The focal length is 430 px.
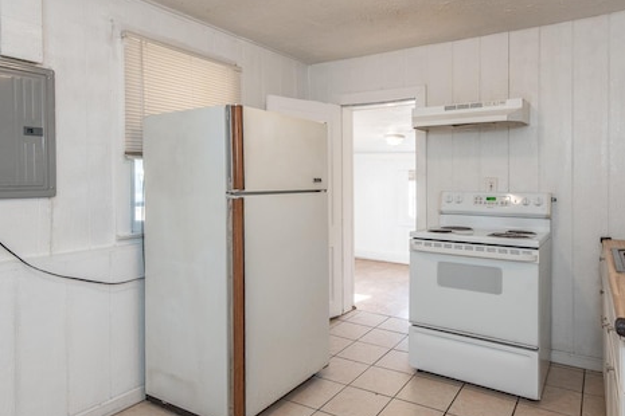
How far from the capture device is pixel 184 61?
2942 mm

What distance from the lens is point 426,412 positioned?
7.70 ft

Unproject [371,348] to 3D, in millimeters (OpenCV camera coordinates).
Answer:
(468, 1102, 3325)

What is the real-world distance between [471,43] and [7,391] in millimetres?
3540

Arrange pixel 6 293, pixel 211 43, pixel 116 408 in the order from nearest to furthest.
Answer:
pixel 6 293
pixel 116 408
pixel 211 43

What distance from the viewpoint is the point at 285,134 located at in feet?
8.00

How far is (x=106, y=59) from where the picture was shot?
2515 mm

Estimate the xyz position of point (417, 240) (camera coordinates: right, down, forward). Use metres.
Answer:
(0.70, 0.22, 2.81)

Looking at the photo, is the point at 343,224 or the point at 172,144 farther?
the point at 343,224

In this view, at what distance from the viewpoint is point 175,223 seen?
2.40 metres

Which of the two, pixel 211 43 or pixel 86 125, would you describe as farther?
pixel 211 43

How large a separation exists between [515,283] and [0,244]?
2.63m

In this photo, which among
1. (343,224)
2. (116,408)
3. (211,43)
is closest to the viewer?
(116,408)

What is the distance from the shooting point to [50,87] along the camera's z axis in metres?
2.25

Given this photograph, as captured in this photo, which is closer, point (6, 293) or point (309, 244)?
point (6, 293)

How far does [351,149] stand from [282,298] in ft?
6.87

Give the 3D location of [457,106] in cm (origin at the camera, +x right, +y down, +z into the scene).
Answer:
(100, -69, 293)

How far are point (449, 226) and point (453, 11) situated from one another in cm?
150

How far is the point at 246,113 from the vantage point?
7.22 feet

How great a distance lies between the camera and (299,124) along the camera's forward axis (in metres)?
2.53

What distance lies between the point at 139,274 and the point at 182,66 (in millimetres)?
1355

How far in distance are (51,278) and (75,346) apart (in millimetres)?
389

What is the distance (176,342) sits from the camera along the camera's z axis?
2395 mm
